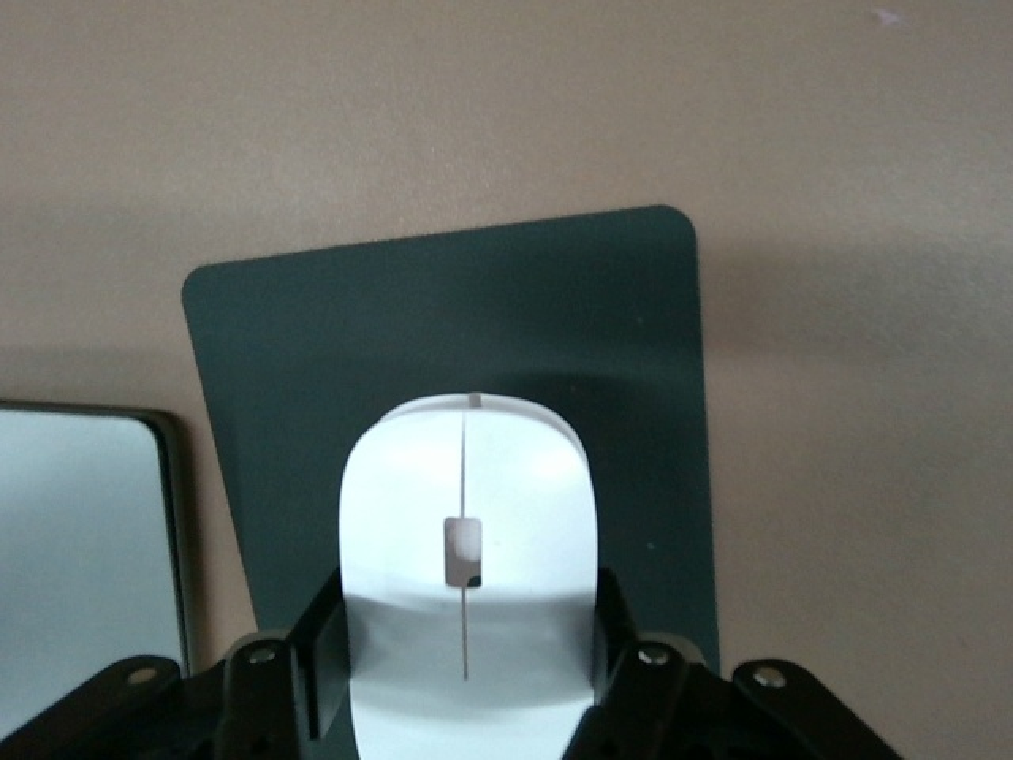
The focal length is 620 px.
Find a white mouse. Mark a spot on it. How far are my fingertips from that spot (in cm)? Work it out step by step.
Where the fingertips would meet: at (473, 618), depth ≈ 16.4 cm
White mouse: at (469, 526), depth ≈ 13.3 cm
Forward = object depth - fingertip depth = 13.3 - 16.4 = -3.1 cm
Right of the fingertips ≈ 0.1 cm
Down from the fingertips ≈ -3.2 cm
Distance = sqrt(forward^2 + right^2 + down^2) = sqrt((-3.1)^2 + 0.1^2 + (-3.2)^2) = 4.5 cm
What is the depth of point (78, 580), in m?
0.215
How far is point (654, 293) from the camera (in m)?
0.185
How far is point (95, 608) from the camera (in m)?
0.217
